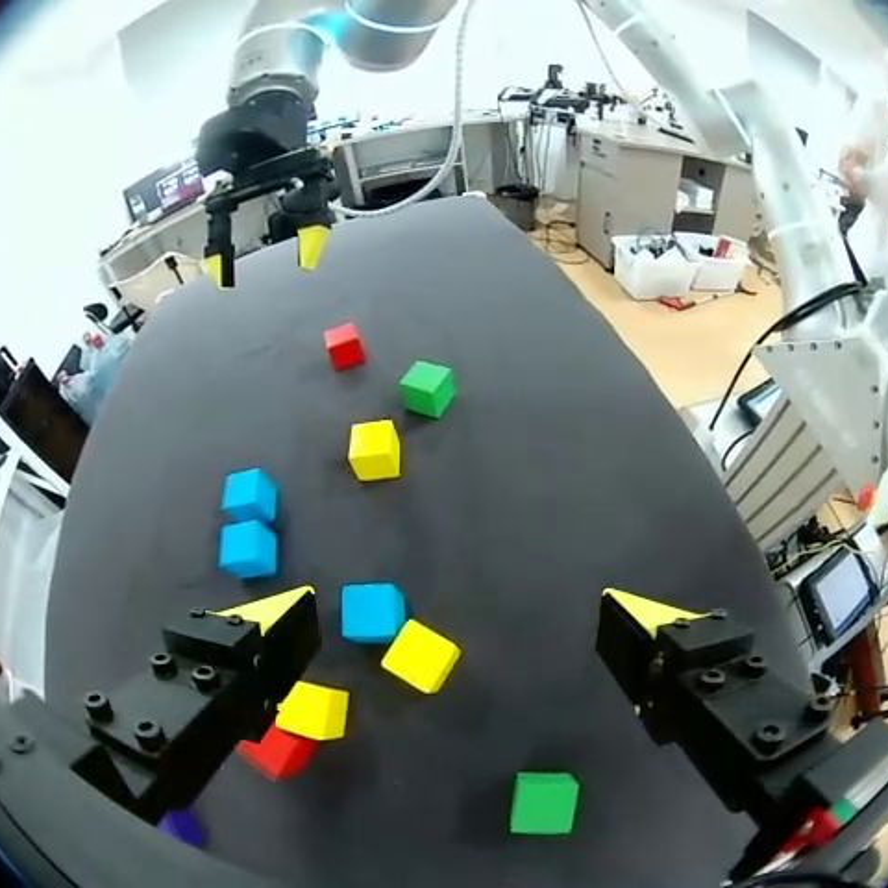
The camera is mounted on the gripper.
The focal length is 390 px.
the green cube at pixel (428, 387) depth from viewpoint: 29.0 centimetres
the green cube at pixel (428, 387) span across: 4.3 centimetres
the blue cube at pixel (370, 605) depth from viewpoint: 19.8 centimetres
